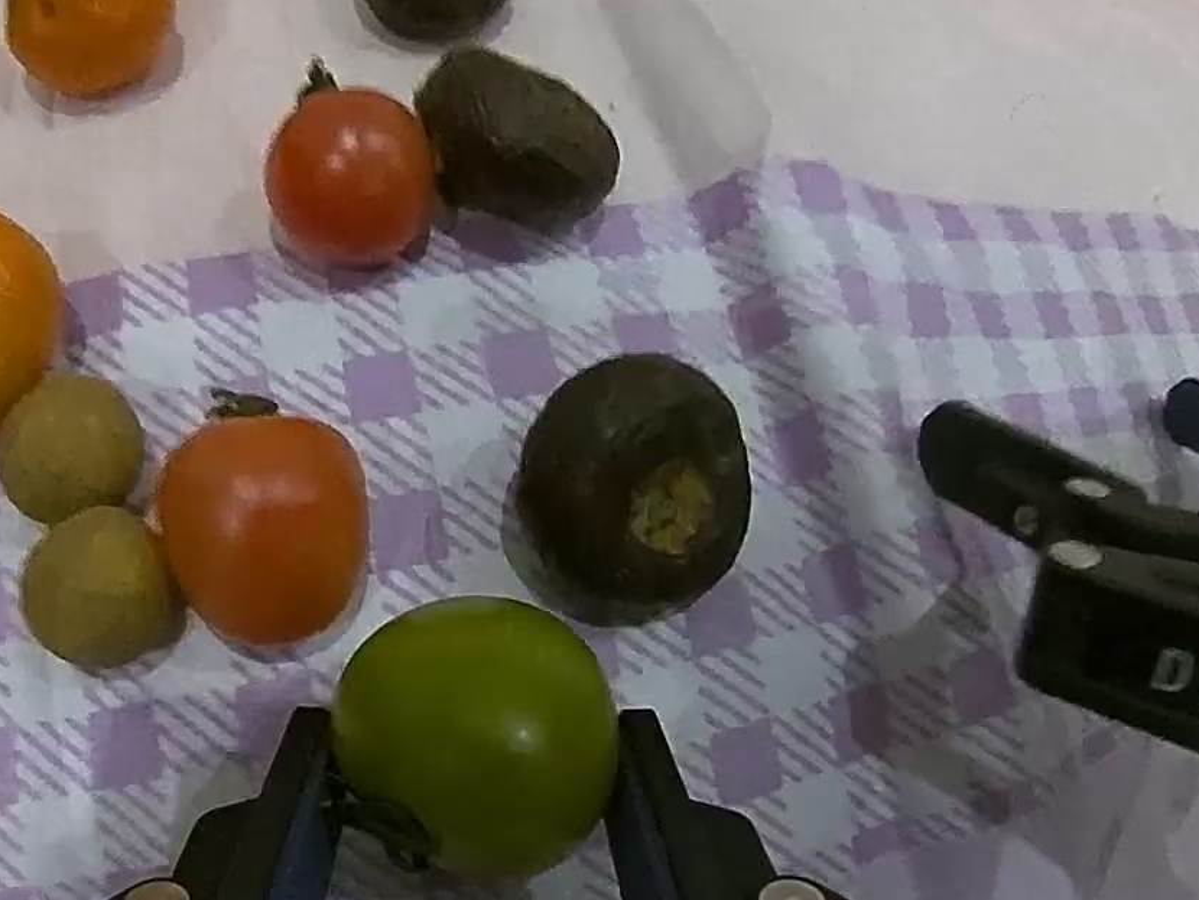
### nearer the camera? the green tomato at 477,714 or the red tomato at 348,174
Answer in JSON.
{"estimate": "green tomato"}

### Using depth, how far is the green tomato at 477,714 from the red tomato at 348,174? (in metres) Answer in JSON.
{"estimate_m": 0.089}

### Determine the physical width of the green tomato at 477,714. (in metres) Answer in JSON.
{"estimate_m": 0.036}

